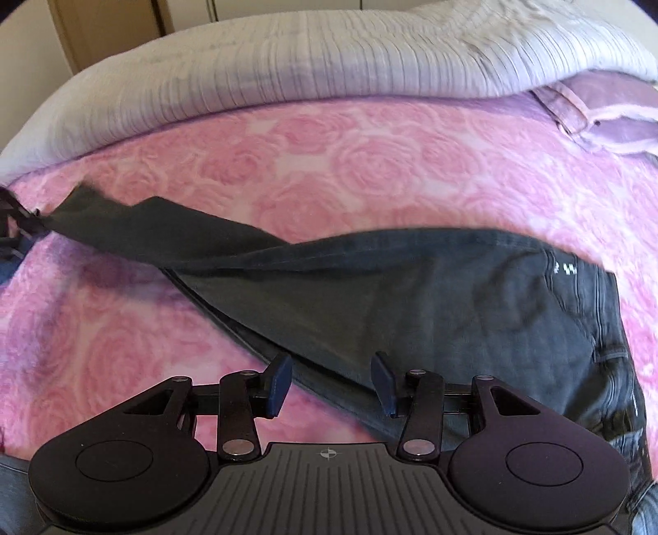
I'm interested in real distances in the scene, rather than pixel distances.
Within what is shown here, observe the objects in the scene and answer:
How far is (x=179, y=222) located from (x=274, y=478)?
12.76 inches

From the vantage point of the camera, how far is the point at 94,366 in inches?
10.06

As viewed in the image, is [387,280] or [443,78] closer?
[387,280]

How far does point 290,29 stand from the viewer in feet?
1.558

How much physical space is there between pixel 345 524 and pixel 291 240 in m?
0.315

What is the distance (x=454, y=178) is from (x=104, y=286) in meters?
0.484

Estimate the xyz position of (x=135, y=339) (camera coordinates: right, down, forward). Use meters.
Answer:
(-0.200, 0.057, 0.273)

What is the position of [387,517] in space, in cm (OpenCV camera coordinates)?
(1.0, 3.8, 3.9)

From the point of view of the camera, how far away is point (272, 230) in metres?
0.347

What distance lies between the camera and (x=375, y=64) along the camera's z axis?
1.452 feet

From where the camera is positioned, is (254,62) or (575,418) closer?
(575,418)

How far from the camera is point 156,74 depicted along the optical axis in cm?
44.4

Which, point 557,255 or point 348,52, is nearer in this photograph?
point 557,255

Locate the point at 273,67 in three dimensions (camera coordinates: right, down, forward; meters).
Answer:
(-0.095, -0.386, 0.442)

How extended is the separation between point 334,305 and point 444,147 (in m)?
0.324

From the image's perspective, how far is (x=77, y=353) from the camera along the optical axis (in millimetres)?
263

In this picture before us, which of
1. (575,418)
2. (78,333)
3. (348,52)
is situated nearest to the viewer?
(575,418)

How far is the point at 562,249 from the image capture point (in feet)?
1.033

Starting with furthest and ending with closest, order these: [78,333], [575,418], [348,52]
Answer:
[348,52], [78,333], [575,418]

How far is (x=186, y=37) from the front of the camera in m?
0.521

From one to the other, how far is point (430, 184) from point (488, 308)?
19.4 cm

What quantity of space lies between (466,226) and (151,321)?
372mm

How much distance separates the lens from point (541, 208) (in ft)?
1.155
